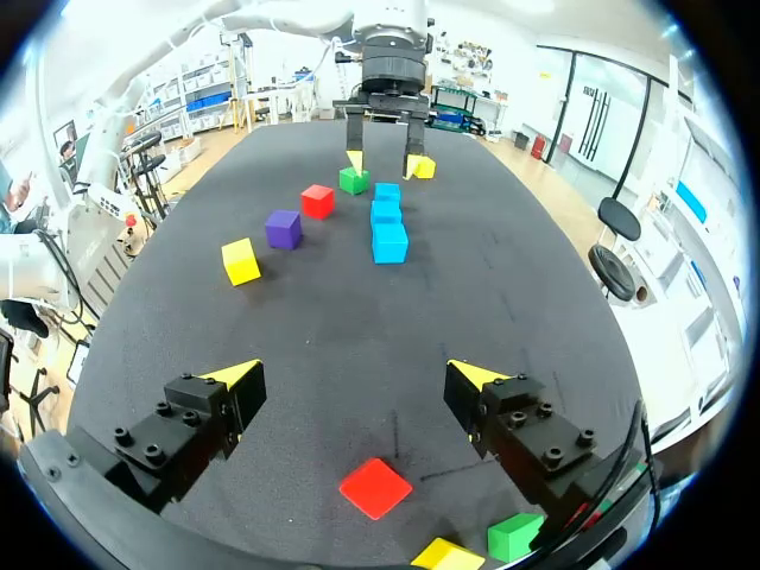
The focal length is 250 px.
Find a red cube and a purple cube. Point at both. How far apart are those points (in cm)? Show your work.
Red cube: at (317, 198), depth ≈ 28.2 cm
Purple cube: at (283, 225), depth ≈ 24.4 cm
Offset across the image ≈ 4.8 cm
Depth offset = 28.2 − 24.4 = 3.8 cm
Total distance = √(offset across the image² + depth offset²) = √(4.8² + 3.8²) = 6.1 cm
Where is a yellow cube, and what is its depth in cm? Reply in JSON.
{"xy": [239, 255], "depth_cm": 21.2}
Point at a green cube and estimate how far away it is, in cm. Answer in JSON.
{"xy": [354, 183], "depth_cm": 33.5}
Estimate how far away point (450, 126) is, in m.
3.445
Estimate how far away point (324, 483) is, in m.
0.121
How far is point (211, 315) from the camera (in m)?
0.202
